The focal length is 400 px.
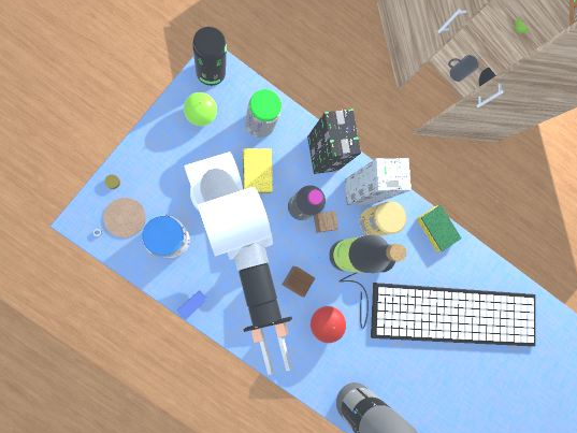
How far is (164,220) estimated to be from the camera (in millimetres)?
783

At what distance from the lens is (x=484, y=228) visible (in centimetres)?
182.1

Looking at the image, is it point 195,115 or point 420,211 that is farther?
point 420,211

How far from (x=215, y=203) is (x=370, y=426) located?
507mm

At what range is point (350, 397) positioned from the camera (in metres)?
0.884

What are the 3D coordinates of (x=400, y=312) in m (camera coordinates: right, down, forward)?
(0.269, 0.230, 0.977)

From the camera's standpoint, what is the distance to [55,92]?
157.0 centimetres

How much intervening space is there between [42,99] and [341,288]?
1.384 metres

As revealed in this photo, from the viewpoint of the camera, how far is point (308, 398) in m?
0.931

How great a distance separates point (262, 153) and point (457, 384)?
733 millimetres

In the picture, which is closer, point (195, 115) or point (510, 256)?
point (195, 115)

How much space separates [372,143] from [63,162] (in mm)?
1260

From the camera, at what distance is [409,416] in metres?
0.967

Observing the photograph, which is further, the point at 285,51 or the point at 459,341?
the point at 285,51

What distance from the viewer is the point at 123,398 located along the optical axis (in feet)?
4.892

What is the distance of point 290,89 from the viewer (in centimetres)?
173.8

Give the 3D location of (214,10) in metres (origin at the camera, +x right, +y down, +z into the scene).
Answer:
(-0.318, -0.883, 1.720)

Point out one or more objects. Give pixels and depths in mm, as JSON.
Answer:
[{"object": "bottle", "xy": [306, 202], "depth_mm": 851}, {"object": "sponge", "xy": [258, 170], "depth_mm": 938}]
